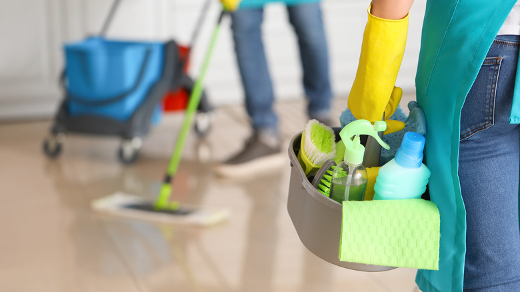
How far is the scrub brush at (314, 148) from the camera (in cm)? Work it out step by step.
Edges: (317, 120), (308, 176)
True size across the view ≈ 9.1 cm
Size in the image = sqrt((317 - 308)^2 + (176 - 120)^2) = 57 px
Focal length ≈ 1260 px
Depth = focal length * true size / size in the image = 1260 * 9.1 / 57 = 201.2 cm
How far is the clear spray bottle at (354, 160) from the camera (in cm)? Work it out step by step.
Edges: (367, 120), (352, 200)
True size across the view ≈ 12.5 cm
Size in the image = sqrt((367 - 352)^2 + (200 - 120)^2) = 81 px
Depth = focal length * true size / size in the image = 1260 * 12.5 / 81 = 194.4 cm
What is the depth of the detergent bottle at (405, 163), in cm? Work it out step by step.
Edges: (416, 132), (396, 199)
True size across the view ≈ 10.6 cm
Size in the image = sqrt((416 - 396)^2 + (199 - 132)^2) = 70 px
Depth = focal length * true size / size in the image = 1260 * 10.6 / 70 = 190.8 cm
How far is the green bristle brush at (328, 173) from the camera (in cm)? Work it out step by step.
Edges: (341, 140), (321, 193)
True size across the view ≈ 8.7 cm
Size in the image = sqrt((341 - 321)^2 + (193 - 140)^2) = 57 px
Depth = focal length * true size / size in the image = 1260 * 8.7 / 57 = 192.3 cm
